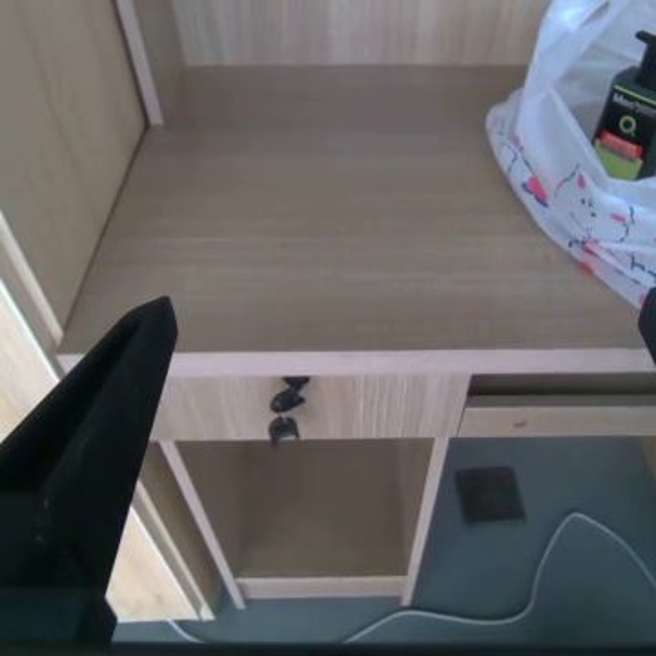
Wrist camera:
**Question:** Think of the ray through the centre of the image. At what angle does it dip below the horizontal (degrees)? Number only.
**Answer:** 49

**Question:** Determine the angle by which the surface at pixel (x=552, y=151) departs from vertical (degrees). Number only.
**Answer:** 17

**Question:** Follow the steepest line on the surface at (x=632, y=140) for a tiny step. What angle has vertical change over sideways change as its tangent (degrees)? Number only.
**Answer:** 88

